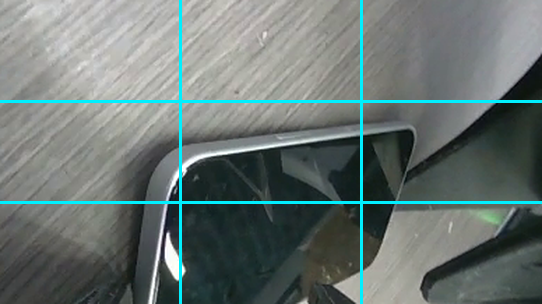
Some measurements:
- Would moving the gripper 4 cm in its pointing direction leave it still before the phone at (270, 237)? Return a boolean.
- false
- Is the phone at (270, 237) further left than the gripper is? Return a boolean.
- false
